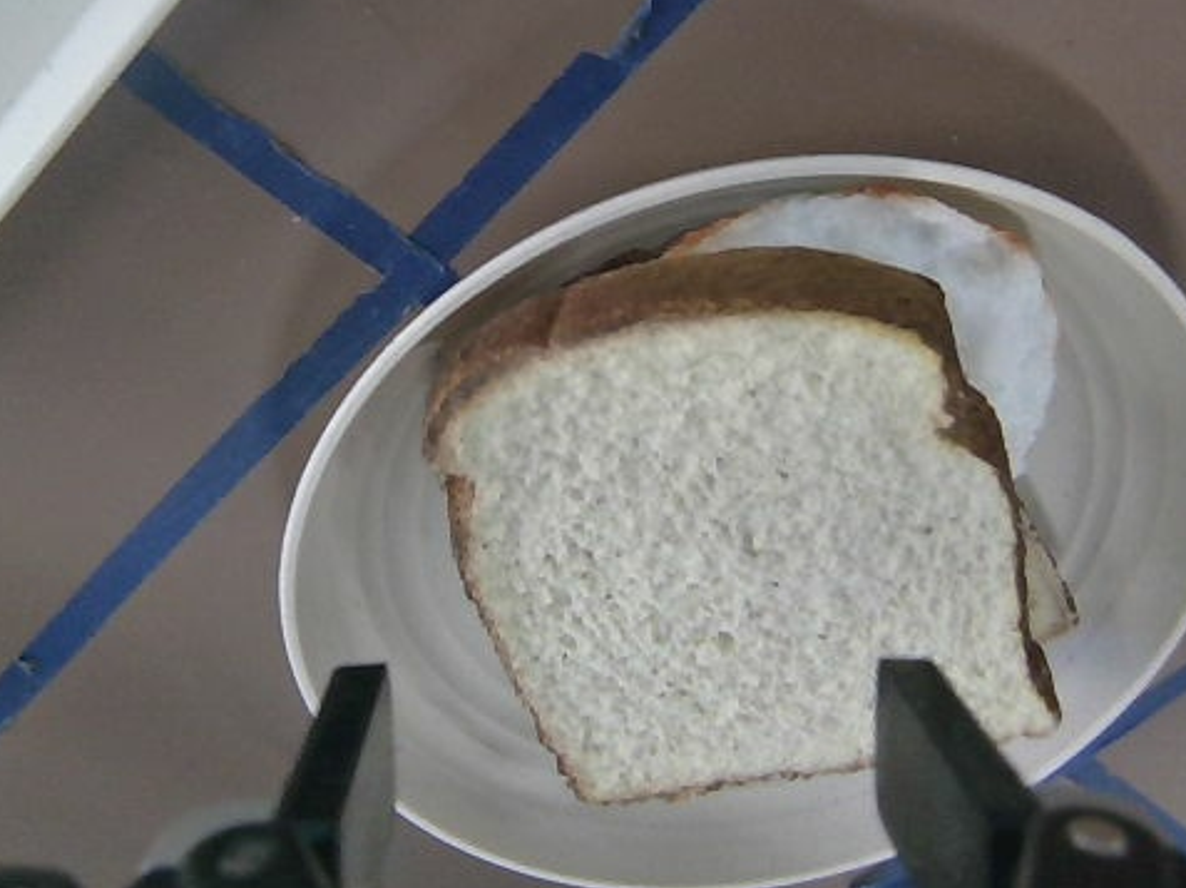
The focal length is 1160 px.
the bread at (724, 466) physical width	9.9 centimeters
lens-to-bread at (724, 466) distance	19.7 centimeters
